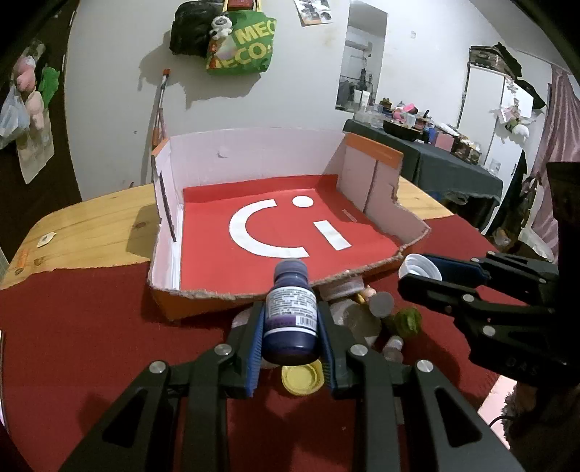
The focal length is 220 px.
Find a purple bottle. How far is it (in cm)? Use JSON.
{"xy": [290, 338], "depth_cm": 9.0}
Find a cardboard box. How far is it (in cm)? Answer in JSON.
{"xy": [343, 177], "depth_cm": 36.8}
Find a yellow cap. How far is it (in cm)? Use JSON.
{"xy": [301, 381], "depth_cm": 14.1}
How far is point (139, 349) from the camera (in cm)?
14.1
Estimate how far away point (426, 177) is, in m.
0.846
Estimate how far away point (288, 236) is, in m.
0.269
